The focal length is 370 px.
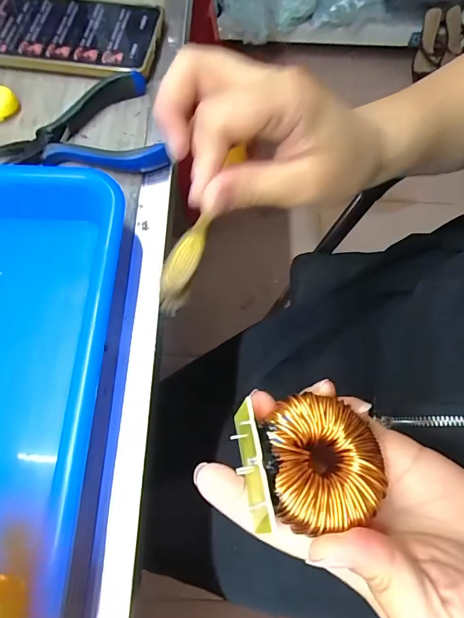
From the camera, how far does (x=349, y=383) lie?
283 millimetres

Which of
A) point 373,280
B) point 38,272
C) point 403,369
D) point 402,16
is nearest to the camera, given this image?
point 38,272

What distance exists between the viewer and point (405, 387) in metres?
0.257

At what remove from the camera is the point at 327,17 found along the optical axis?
1.181 m

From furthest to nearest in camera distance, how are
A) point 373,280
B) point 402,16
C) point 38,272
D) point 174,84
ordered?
point 402,16 > point 373,280 > point 38,272 > point 174,84

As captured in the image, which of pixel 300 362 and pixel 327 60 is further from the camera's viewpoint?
pixel 327 60

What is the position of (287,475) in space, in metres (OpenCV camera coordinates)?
(0.022, 0.065, 0.144)

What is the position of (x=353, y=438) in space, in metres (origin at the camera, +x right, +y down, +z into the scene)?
(0.052, 0.056, 0.158)

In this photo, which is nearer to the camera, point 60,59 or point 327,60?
point 60,59

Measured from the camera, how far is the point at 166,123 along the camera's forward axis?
16.9 cm

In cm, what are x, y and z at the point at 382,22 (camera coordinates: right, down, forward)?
(47.9, -91.3, 118.6)

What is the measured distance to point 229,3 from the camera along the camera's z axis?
124.4 cm

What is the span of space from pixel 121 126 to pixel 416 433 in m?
0.290

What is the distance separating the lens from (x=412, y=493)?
0.167 metres

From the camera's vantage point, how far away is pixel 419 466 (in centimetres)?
17.4

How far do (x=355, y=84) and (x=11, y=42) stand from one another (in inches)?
50.43

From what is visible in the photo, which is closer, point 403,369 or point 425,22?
point 403,369

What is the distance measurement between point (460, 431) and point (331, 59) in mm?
1395

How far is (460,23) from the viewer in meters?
1.185

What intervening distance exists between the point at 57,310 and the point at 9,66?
0.637 ft

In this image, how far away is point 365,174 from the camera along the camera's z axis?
19.4 centimetres

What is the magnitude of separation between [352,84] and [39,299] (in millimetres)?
1388

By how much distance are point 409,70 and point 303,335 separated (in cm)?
137.2
